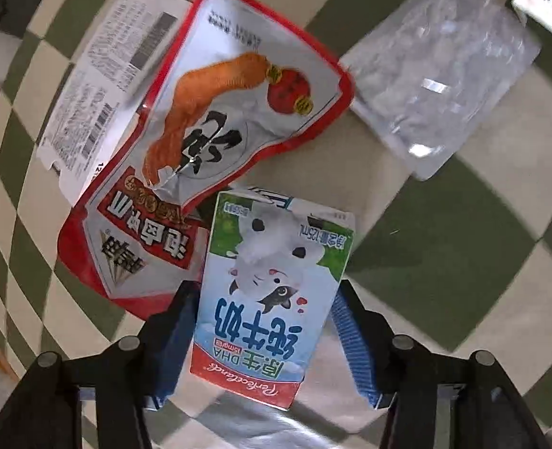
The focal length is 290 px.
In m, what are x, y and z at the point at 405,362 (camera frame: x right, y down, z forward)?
(0.036, 0.038, 0.068)

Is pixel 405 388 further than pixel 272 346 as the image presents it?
No

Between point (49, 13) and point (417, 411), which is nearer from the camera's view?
point (417, 411)

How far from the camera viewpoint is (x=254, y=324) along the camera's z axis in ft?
0.35

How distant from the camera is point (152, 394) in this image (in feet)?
0.20

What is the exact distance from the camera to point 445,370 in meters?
0.07

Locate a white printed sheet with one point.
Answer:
(110, 77)

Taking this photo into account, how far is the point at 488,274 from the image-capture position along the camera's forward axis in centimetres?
10.8

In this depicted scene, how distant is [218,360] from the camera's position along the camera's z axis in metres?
0.11

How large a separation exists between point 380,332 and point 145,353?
72mm

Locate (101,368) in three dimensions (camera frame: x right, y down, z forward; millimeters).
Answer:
(-47, 40, 62)

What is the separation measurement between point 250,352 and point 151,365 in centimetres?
4.9

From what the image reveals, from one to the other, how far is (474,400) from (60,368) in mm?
115

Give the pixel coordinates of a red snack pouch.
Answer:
(205, 153)

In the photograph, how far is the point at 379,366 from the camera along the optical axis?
0.233 ft

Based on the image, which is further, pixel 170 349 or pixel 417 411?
pixel 170 349

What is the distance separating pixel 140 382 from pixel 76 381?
0.02 meters

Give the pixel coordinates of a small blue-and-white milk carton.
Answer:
[272,291]

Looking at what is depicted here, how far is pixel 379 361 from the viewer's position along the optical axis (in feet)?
0.24

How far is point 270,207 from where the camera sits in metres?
0.10
